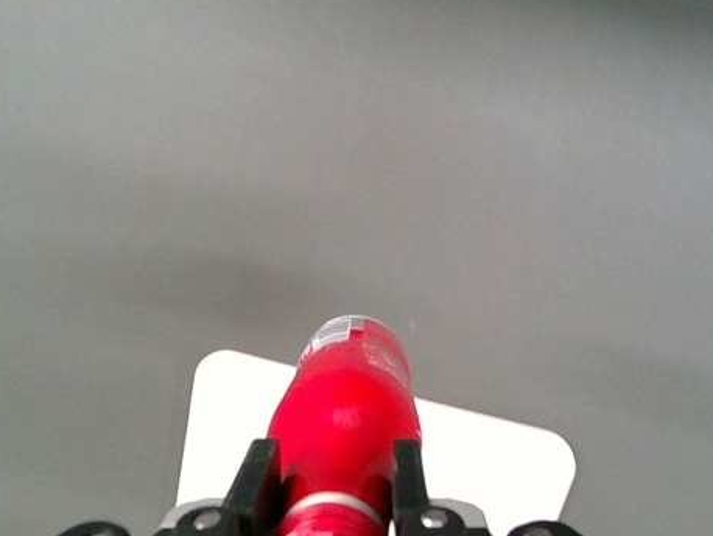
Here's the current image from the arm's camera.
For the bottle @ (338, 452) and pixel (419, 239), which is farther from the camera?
pixel (419, 239)
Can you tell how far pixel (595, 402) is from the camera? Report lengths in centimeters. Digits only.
41.9
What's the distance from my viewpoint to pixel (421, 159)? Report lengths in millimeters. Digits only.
386
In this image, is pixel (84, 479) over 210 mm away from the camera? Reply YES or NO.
YES.
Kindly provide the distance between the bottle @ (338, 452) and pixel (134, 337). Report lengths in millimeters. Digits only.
341
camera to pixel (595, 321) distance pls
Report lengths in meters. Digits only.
0.403
